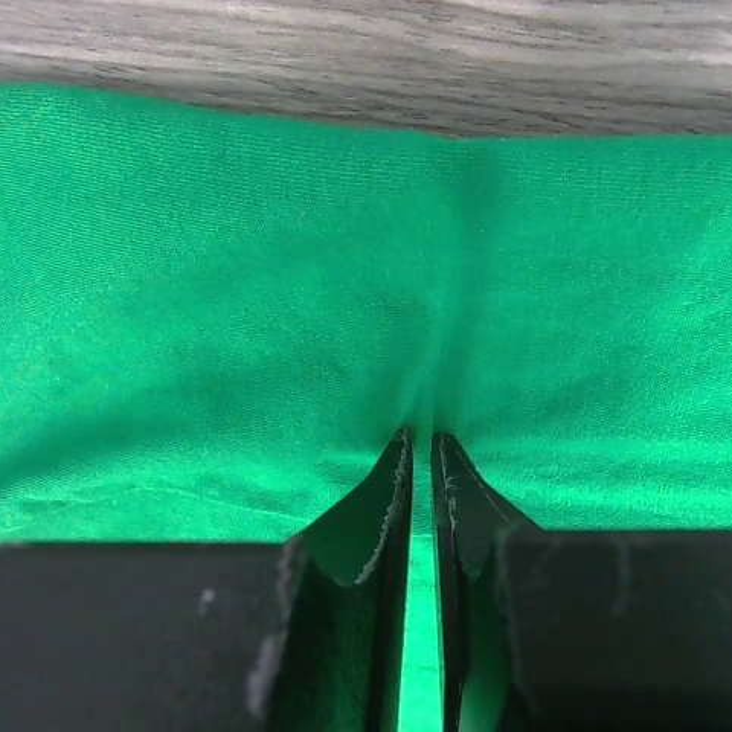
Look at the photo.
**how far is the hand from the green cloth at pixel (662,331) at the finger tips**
about 6 cm

